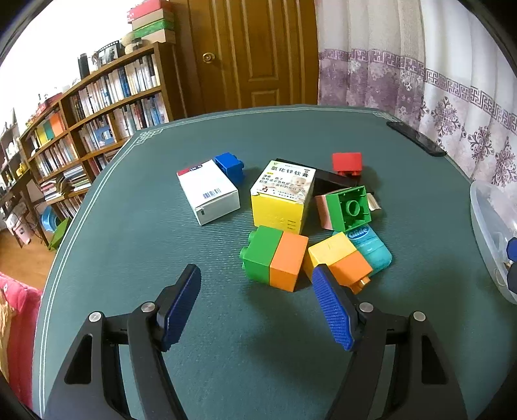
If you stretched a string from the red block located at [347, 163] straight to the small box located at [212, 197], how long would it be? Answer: Estimated: 14.0 centimetres.
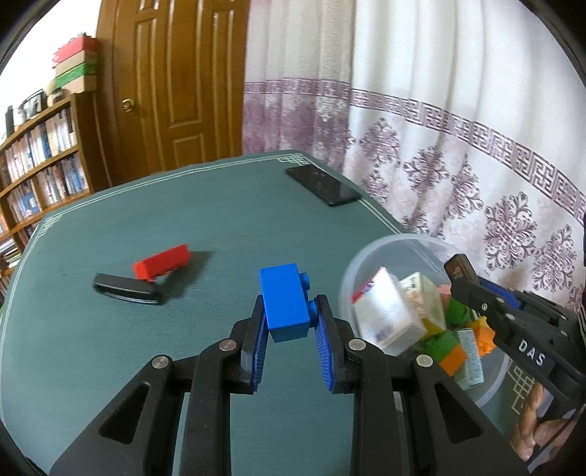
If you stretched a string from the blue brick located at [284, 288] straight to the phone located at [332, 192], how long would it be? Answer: Estimated: 33.3 centimetres.
